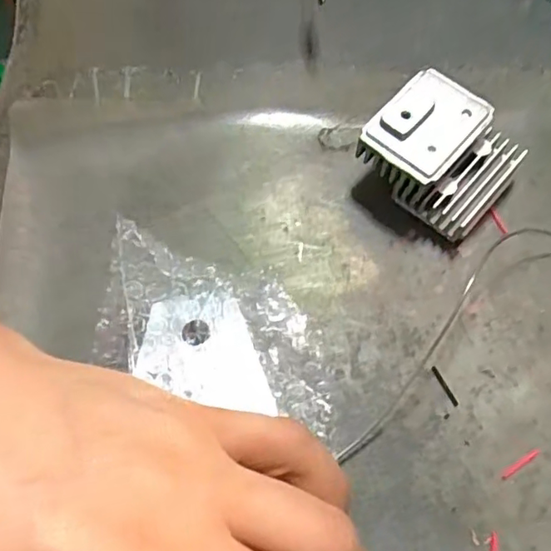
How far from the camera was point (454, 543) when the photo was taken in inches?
6.96

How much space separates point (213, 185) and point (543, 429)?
0.486 ft

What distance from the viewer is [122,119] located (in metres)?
0.239

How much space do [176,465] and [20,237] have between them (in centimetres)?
12.3

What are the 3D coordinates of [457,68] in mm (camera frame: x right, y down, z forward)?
(81, -92, 254)

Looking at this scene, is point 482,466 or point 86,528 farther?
point 482,466

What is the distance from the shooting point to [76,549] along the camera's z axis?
12.0cm

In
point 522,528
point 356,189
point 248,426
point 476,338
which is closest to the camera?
point 248,426

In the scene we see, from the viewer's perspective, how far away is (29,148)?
0.227 meters

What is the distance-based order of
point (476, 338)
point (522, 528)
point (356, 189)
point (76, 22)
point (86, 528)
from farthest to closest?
point (76, 22) → point (356, 189) → point (476, 338) → point (522, 528) → point (86, 528)

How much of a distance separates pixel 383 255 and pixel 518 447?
81 mm

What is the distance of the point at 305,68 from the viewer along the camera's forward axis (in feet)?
0.851

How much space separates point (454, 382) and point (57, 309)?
5.76 inches

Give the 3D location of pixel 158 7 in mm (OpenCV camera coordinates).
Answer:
(-58, -133, 283)

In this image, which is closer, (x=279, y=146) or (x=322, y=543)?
(x=322, y=543)

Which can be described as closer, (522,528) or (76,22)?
(522,528)

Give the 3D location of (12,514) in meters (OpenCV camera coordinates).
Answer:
(-0.057, 0.051, 0.122)

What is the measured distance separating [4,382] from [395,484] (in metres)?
0.122

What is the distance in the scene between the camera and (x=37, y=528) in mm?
121

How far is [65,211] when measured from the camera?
222 millimetres

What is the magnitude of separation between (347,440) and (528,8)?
0.223m

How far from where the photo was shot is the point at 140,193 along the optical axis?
22.6cm

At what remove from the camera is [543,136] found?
23.3 cm
